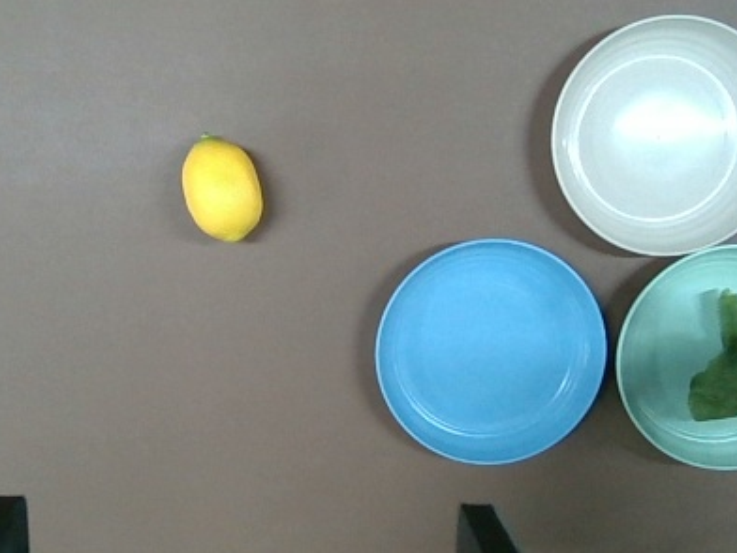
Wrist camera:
How far from the camera would you say the point at (258, 196) is?
Answer:
about 0.592m
How far from the lemon located at (222, 190) is the point at (414, 373)? Don't guess: give "NOT_FOUND" if it isn't shown.
Answer:
about 0.235m
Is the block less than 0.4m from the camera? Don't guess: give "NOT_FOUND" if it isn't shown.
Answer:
NOT_FOUND
Estimate the real-world distance between the lettuce located at (730, 371) and the point at (596, 96). Don't guess: give "NOT_FOUND" if it isn't shown.
Answer:
about 0.264m
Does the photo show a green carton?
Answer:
no
What depth would a depth sensor at the camera report for the point at (202, 249)?
Answer:
about 0.636m
